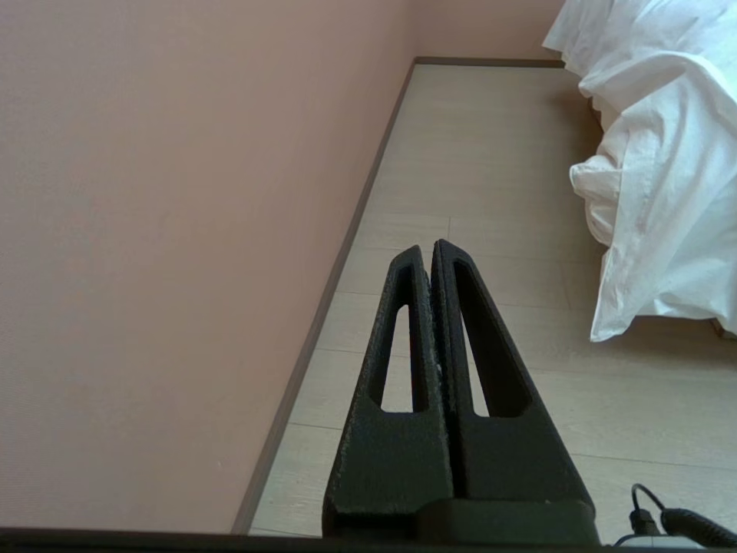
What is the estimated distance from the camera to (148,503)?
19.28 inches

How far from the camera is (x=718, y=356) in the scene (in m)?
0.995

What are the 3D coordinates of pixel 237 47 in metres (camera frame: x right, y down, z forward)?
(-0.161, -0.284, 0.627)

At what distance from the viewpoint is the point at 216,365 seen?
62.3 centimetres

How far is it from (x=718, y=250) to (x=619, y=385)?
0.310 metres

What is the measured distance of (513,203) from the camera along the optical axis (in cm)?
155.0

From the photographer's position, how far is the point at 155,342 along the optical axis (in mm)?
483

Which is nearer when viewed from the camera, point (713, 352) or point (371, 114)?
point (713, 352)

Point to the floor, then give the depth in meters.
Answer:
(475, 177), 1.700 meters

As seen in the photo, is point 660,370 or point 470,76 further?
point 470,76

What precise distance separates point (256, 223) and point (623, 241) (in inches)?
24.00

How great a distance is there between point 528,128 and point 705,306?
1.412 metres

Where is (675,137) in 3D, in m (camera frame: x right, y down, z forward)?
(0.487, -0.222, 0.779)

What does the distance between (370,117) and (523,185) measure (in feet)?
1.801

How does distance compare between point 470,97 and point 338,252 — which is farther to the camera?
point 470,97

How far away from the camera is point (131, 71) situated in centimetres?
42.3

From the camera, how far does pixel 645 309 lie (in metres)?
0.850

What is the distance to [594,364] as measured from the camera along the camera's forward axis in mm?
999
